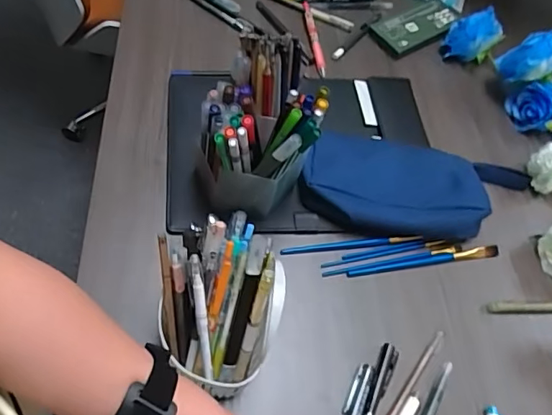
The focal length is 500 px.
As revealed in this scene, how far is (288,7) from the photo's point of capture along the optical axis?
2.497 feet

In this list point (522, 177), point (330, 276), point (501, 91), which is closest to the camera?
point (330, 276)

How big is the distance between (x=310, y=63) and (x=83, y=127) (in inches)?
34.84

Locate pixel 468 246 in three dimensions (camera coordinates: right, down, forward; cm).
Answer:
(21.5, 4.2, 60.0)

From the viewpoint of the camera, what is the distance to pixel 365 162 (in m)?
0.603

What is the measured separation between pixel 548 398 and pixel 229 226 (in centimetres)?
37.0

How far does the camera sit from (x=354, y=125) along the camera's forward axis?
64.5 centimetres

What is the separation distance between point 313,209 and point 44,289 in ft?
1.085

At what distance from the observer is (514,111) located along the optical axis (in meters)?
0.720

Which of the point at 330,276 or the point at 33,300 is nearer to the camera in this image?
the point at 33,300

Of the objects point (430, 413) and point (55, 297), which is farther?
point (430, 413)

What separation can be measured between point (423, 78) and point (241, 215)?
1.497 feet

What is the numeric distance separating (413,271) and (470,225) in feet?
0.268

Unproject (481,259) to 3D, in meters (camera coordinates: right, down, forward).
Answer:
(0.227, 0.055, 0.599)

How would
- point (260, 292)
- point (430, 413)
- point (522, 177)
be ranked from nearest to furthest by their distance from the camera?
point (260, 292)
point (430, 413)
point (522, 177)

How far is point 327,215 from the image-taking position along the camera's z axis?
58.2cm

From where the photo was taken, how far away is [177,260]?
404 mm

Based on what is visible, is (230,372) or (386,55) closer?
(230,372)

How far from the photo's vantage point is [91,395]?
1.075ft

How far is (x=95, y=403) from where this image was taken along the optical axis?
1.078 ft

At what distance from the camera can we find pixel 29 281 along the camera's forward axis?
31.4 cm

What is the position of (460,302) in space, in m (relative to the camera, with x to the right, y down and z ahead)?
(0.194, 0.099, 0.569)

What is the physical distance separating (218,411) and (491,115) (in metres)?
0.589
